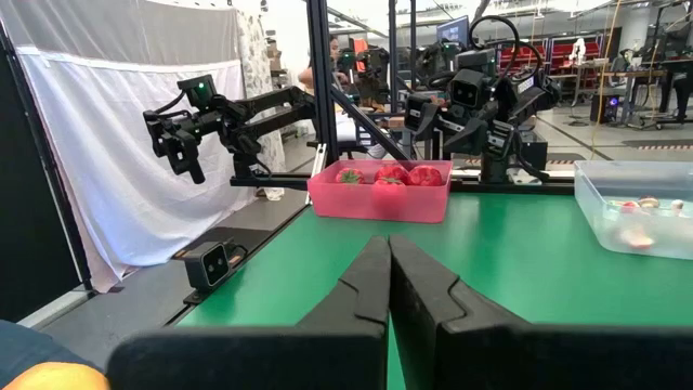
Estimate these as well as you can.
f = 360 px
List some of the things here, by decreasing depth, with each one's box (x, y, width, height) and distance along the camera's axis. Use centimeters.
white curtain: [237, 11, 49, 189], 367.5 cm
white curtain: [18, 47, 234, 229], 245.3 cm
red tomato: [375, 165, 33, 19], 72.3 cm
red tomato: [408, 165, 35, 21], 69.9 cm
red tomato: [336, 168, 29, 16], 69.6 cm
clear plastic bin: [575, 161, 118, 98], 68.0 cm
red tomato: [372, 178, 34, 41], 61.3 cm
pink plastic bin: [308, 160, 145, 63], 60.6 cm
black camera: [448, 69, 43, 40], 56.4 cm
black camera: [172, 237, 75, 55], 43.6 cm

